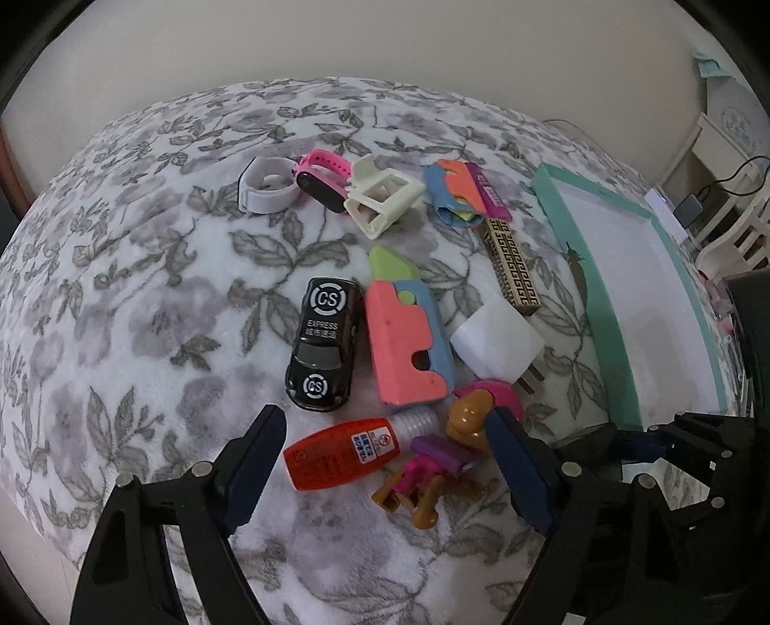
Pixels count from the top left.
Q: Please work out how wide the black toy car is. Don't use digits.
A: Three centimetres
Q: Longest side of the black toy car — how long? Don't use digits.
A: Seven centimetres
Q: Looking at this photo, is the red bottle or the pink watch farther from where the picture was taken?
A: The pink watch
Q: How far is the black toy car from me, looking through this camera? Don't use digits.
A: Fourteen centimetres
